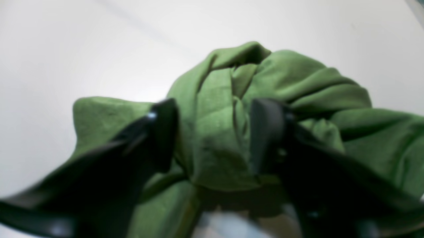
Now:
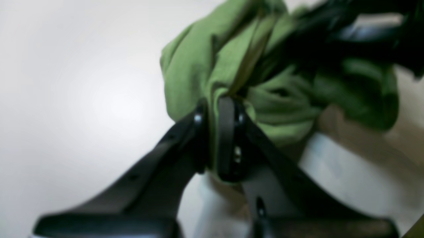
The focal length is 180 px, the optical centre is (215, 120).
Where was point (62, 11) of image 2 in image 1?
[90, 68]
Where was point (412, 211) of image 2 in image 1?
out of view
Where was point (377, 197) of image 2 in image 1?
out of view
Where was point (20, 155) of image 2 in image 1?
out of view
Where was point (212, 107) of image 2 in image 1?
moved
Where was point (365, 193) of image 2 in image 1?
out of view
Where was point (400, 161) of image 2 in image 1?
out of view
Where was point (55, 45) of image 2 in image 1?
[66, 100]
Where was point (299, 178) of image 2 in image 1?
on the gripper
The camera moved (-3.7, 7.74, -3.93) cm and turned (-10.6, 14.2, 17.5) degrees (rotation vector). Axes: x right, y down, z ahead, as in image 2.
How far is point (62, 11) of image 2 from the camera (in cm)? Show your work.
Same point in image 1: (90, 68)
Lens distortion: small
Without the rotation = (90, 68) rotated by (10.6, -14.2, -17.5) degrees = (-24, 74)
Parallax in x = -24 - 62 = -86 px
Pixels from centre = -24 - 215 = -239 px
Depth = (focal length * move right - pixels from centre * move ahead) / parallax = (180 * (-3.7) - (-239) * (-3.93)) / (-86) = (-666 - 939.27) / (-86) = -1605.27 / (-86) = 18.7 cm
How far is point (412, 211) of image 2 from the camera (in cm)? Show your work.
Same point in image 1: out of view, so can't triangulate
Estimated depth: about 18.2 cm
